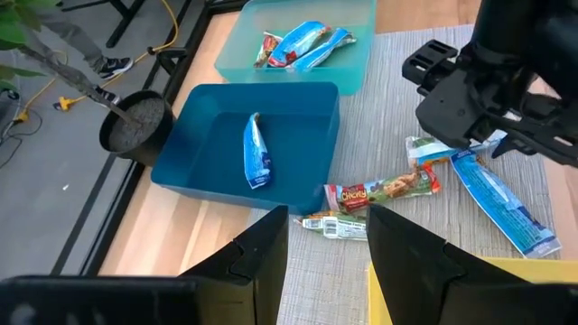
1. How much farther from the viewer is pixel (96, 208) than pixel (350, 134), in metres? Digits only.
1.38
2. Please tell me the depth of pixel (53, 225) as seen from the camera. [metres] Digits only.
1.87
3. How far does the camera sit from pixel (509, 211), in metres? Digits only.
0.31
